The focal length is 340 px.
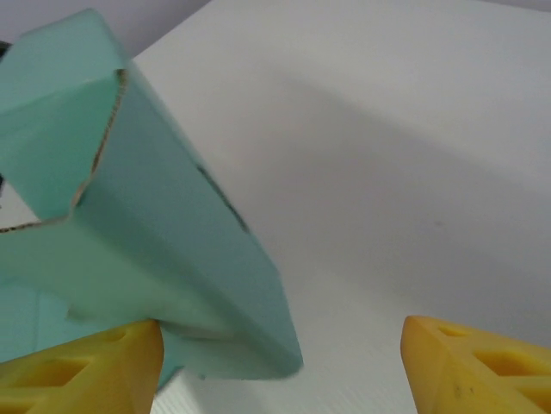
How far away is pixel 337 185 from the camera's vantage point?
332 mm

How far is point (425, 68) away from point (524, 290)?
0.857ft

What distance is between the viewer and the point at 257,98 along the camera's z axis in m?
0.44

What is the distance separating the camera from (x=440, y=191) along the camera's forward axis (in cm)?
29.8

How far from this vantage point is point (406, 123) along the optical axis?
348 millimetres

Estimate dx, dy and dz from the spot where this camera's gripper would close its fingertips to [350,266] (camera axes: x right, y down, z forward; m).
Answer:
(0.061, 0.015, 0.191)

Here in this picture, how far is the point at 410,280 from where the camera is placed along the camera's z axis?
265 millimetres

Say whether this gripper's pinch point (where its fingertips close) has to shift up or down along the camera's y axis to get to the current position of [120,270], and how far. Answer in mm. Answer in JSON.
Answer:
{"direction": "up", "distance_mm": 22}

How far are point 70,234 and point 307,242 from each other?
0.25m

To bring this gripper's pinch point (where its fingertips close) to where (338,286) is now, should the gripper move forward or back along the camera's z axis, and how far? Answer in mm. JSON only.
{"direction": "forward", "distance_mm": 184}

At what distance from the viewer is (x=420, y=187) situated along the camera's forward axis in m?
0.30

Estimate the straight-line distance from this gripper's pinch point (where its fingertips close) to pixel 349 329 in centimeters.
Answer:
18.3

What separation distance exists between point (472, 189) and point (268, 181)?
0.630ft

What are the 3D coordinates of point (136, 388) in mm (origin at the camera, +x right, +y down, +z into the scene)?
(-33, 43, 78)

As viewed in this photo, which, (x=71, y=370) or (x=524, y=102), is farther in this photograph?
(x=524, y=102)

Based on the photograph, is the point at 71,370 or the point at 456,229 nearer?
the point at 71,370

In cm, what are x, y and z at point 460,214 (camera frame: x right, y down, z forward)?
(15.4, 0.7, 28.2)

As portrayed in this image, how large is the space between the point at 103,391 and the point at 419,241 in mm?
264

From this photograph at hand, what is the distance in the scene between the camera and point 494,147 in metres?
0.31

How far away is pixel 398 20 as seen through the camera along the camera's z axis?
1.457 feet

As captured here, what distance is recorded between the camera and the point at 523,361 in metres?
0.07

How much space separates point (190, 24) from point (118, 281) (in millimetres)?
637

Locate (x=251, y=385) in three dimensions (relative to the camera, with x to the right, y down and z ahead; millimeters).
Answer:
(-20, 136, 255)

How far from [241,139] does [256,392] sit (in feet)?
0.88

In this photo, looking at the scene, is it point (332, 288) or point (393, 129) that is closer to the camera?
point (332, 288)

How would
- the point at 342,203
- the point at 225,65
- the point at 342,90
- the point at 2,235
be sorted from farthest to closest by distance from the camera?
the point at 225,65 > the point at 342,90 > the point at 342,203 > the point at 2,235

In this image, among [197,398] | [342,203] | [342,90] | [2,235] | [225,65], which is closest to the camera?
[2,235]
